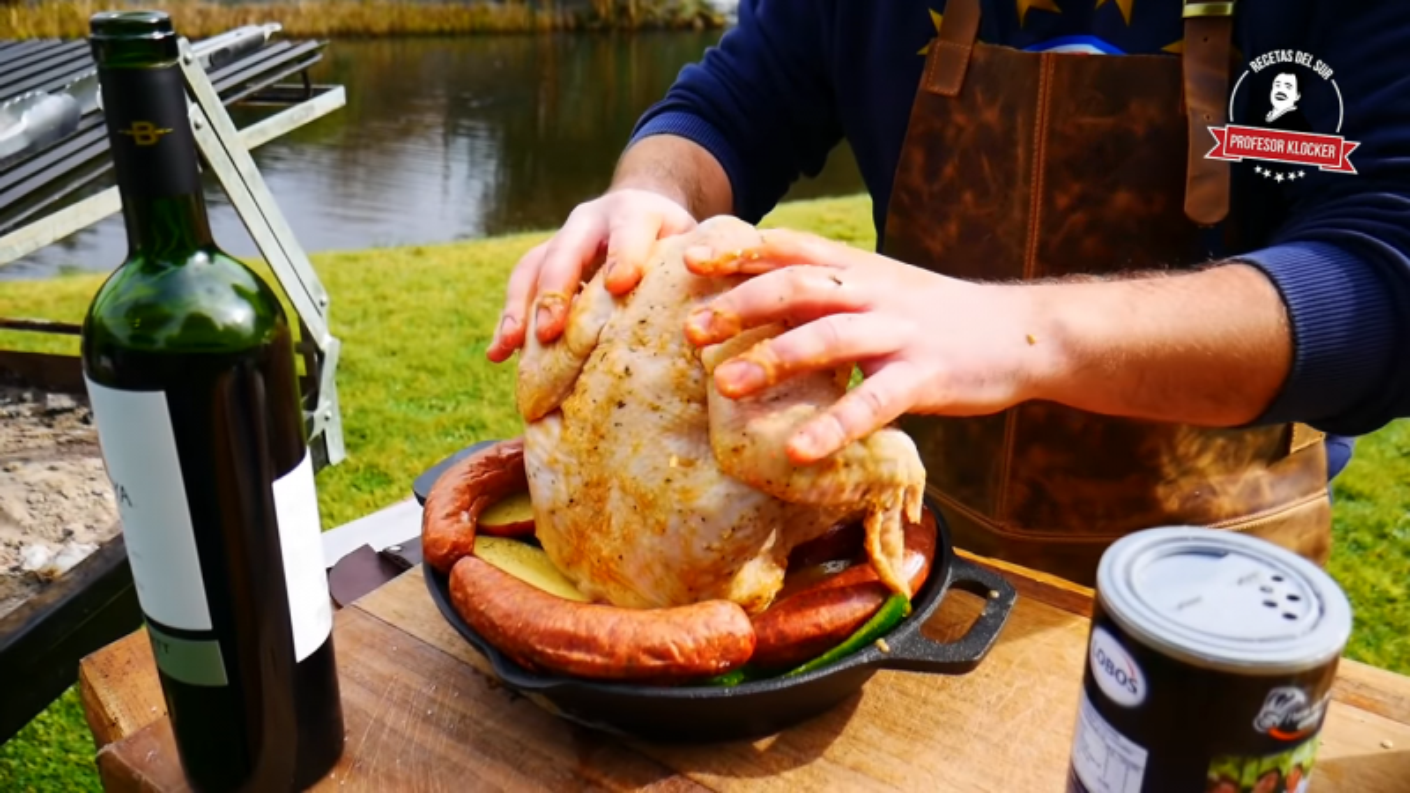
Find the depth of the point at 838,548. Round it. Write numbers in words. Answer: Seventy-eight centimetres.
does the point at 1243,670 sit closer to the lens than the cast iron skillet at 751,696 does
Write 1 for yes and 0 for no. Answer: 1
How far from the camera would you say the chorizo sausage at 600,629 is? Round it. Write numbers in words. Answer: Sixty-seven centimetres.
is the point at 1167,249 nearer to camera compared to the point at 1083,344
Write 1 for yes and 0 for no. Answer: 0
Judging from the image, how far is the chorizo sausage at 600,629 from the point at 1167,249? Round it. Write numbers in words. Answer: Forty-seven centimetres.
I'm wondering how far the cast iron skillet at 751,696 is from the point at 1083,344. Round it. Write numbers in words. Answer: Twenty-six centimetres.
